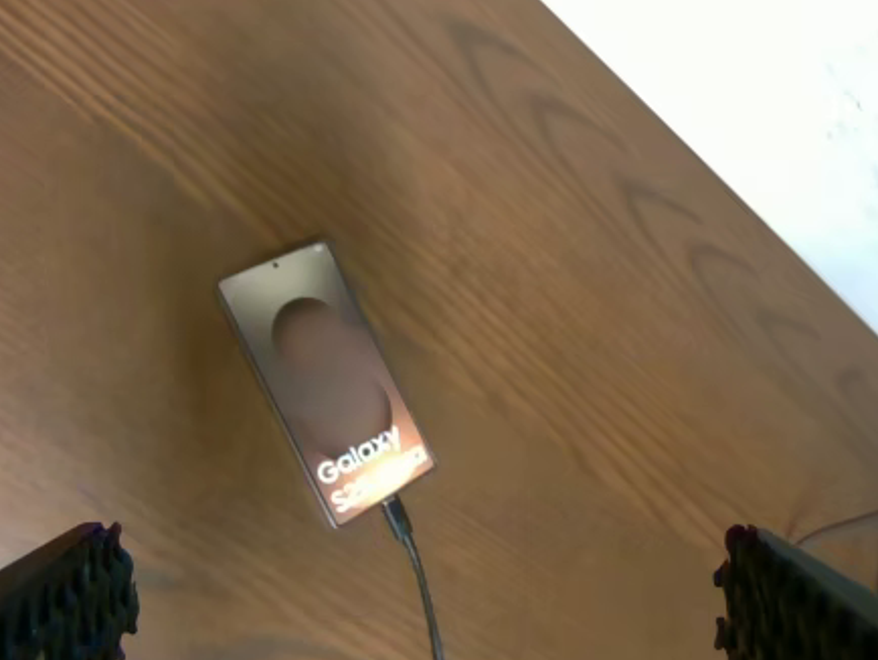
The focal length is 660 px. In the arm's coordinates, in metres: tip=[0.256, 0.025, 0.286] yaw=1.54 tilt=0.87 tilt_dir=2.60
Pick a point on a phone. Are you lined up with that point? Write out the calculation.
Phone: at (326, 383)
Where the gripper would land, going straight down: (148, 527)
Gap right in the picture ≈ 0.088 m
Gap up in the picture ≈ 0.084 m
Picture right, in the arm's axes = (cos(yaw), sin(yaw)) = (cos(1.54), sin(1.54)) = (0.031, 1.000)
Picture up, in the arm's axes = (-sin(yaw), cos(yaw)) = (-1.000, 0.031)
Move = gap right * picture right + gap up * picture up = 0.088 * (0.031, 1.000) + 0.084 * (-1.000, 0.031) = (-0.081, 0.091) m
Goal = tip + move = (0.256, 0.025) + (-0.081, 0.091) = (0.175, 0.116) m
Distance to move = sqrt((-0.081)^2 + 0.091^2) = 0.122 m
Lined up (within 0.02 m)? 0.122 >= 0.02, so no
